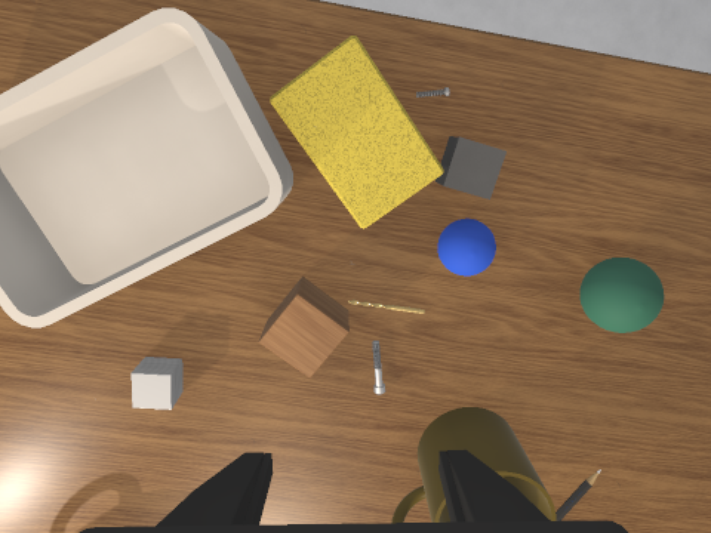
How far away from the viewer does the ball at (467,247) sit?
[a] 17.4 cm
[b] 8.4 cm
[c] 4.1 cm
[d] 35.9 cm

d

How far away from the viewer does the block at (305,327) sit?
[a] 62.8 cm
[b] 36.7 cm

b

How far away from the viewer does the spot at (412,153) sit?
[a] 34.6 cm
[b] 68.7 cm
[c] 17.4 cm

a

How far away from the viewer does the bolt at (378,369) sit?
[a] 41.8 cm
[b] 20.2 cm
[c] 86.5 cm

a

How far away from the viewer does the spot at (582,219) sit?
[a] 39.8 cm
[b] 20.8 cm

a

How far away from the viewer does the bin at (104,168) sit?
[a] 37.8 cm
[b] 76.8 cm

a

